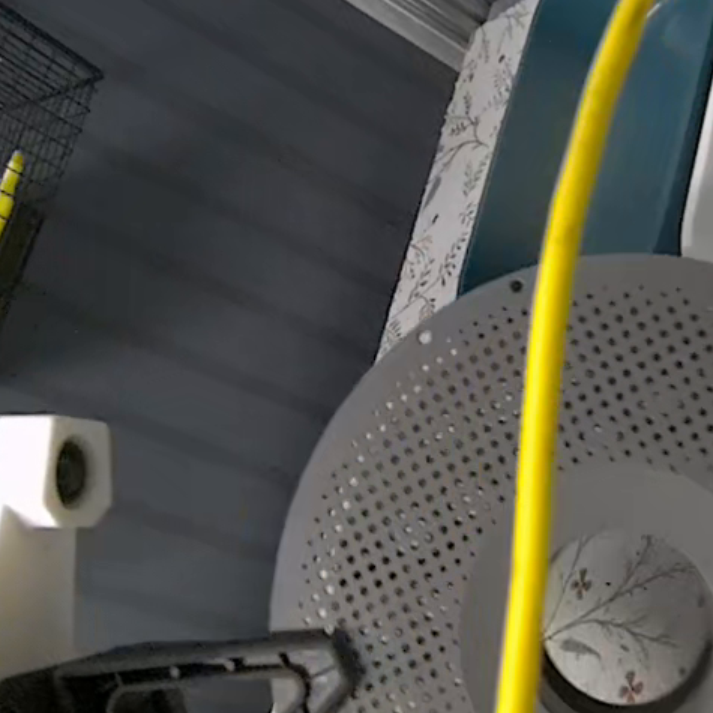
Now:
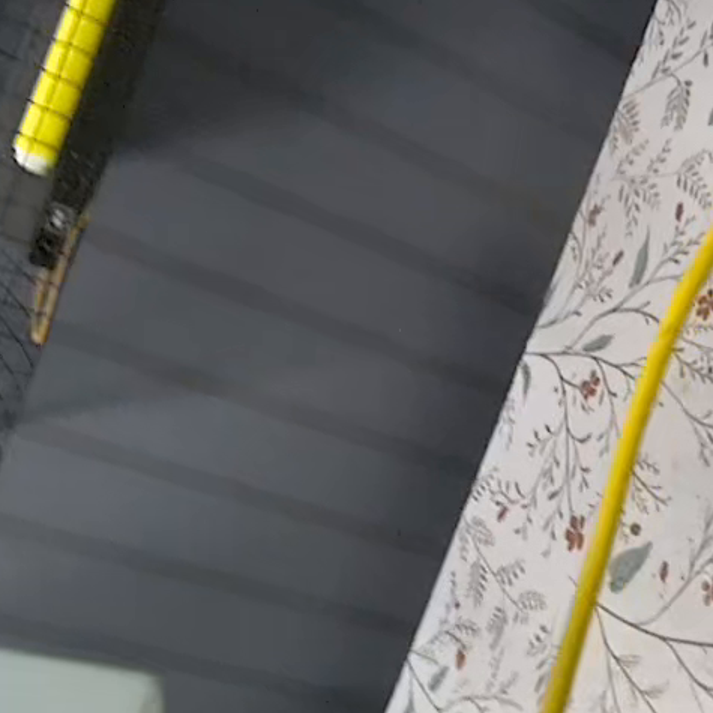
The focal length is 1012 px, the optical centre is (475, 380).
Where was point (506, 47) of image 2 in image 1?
[296, 291]
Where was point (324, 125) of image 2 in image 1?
[151, 356]
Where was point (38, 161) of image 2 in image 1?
out of view
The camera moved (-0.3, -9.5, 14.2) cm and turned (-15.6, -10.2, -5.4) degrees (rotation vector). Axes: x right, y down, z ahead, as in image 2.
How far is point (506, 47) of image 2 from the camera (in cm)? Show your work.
Match in image 1: (296, 291)
Lens distortion: small, but non-square pixels can throw off triangulation
Estimated depth ≈ 63.2 cm
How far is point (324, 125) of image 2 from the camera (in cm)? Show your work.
Match in image 1: (151, 356)
Lens distortion: small, but non-square pixels can throw off triangulation
Estimated depth ≈ 60.3 cm
